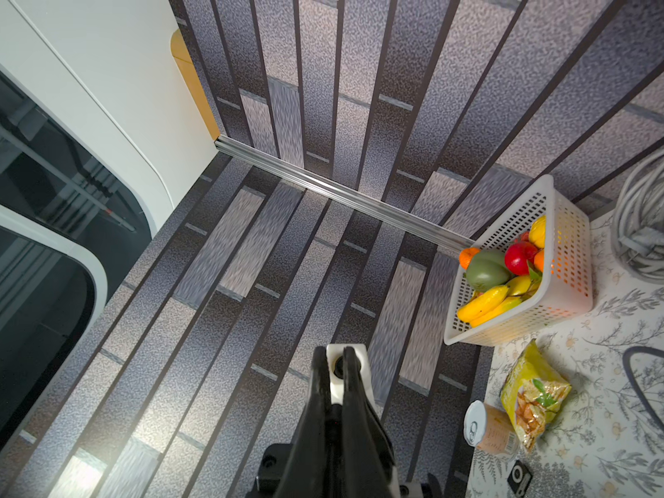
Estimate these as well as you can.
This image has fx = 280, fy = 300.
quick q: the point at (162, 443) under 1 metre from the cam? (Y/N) Y
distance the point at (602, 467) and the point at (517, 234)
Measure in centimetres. Approximately 43.1 centimetres.
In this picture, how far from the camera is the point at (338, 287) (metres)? Estimated at 0.772 metres.
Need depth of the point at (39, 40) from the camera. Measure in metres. Somewhere near 1.174 metres.
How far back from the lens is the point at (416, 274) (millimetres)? That's 799 millimetres.
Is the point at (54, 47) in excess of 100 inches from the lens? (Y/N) N
